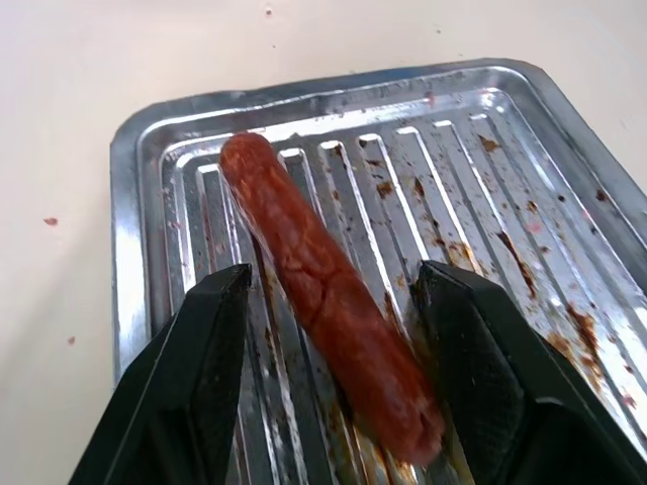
Q: Which would the camera see as farther away: the spot at (408, 129) or the spot at (36, 428)?
A: The spot at (408, 129)
Q: how far away is the sausage near (324, 293) from the camera in this shot
A: About 0.088 m
Q: Camera distance of the spot at (496, 156)?
A: About 0.132 m
Q: Find the depth of the spot at (403, 276).
A: About 0.110 m
Q: Quick sanity check: the spot at (398, 360) more than 0.2 m out from the camera? (Y/N)
A: N
Q: What's the range from the camera to the spot at (171, 290)?
A: About 0.103 m
